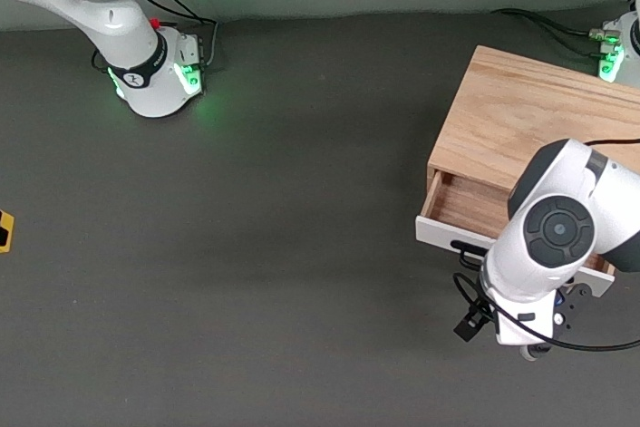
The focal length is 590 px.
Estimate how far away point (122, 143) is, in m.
1.246
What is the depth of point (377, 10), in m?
1.328
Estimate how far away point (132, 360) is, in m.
1.076
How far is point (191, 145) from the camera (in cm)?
123.9
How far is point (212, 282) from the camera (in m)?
1.129
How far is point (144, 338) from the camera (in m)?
1.091
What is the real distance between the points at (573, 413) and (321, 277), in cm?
51.4
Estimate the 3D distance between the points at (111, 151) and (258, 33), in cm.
41.8
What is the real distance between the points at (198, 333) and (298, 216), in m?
0.294
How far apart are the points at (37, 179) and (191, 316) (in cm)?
46.9
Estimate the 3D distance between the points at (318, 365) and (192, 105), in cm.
64.3
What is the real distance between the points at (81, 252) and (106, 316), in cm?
15.5
